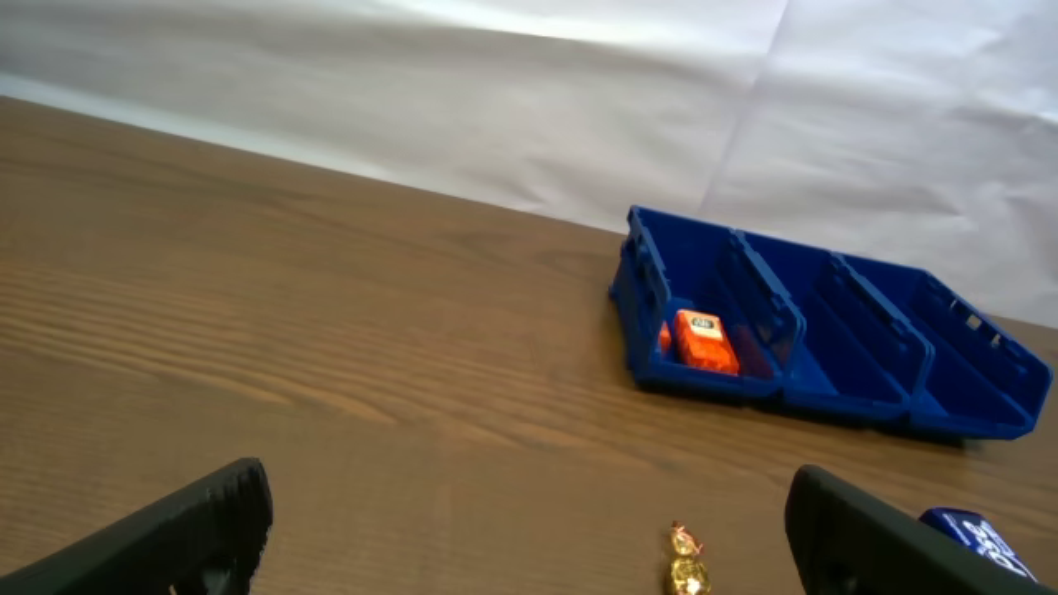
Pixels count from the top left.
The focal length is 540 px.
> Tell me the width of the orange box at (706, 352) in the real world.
4.2 cm
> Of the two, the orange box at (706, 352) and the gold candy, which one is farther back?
the orange box
